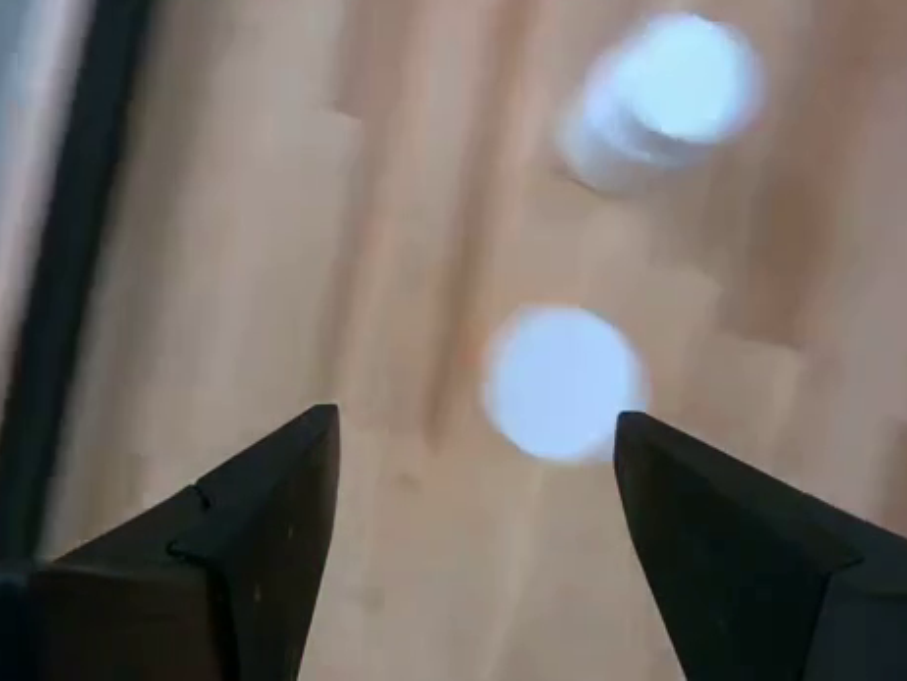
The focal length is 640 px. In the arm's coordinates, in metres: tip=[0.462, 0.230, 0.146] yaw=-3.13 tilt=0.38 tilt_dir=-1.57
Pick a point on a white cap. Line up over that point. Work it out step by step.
White cap: pixel (564, 360)
Going straight down, the gripper lands at: (457, 394)
Error right in the image: about 0.027 m
Error up in the image: about 0.014 m
Image right, in the arm's axes = (cos(yaw), sin(yaw)) = (cos(-3.13), sin(-3.13)) = (-1.000, -0.012)
Image up, in the arm's axes = (-sin(yaw), cos(yaw)) = (0.012, -1.000)
Move = error right * image right + error up * image up = 0.027 * (-1.000, -0.012) + 0.014 * (0.012, -1.000) = (-0.027, -0.014) m
Target = tip + move = (0.462, 0.230) + (-0.027, -0.014) = (0.435, 0.216) m
Distance to move = sqrt((-0.027)^2 + (-0.014)^2) = 0.030 m
Lined up already (within 0.02 m)? 0.030 >= 0.02, so no
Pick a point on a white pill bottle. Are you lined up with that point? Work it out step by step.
White pill bottle: pixel (668, 101)
Going straight down, the gripper lands at: (457, 394)
Error right in the image: about 0.055 m
Error up in the image: about 0.084 m
Image right, in the arm's axes = (cos(yaw), sin(yaw)) = (cos(-3.13), sin(-3.13)) = (-1.000, -0.012)
Image up, in the arm's axes = (-sin(yaw), cos(yaw)) = (0.012, -1.000)
Move = error right * image right + error up * image up = 0.055 * (-1.000, -0.012) + 0.084 * (0.012, -1.000) = (-0.054, -0.085) m
Target = tip + move = (0.462, 0.230) + (-0.054, -0.085) = (0.408, 0.145) m
Distance to move = sqrt((-0.054)^2 + (-0.085)^2) = 0.101 m
Lined up (within 0.02 m)? 0.101 >= 0.02, so no
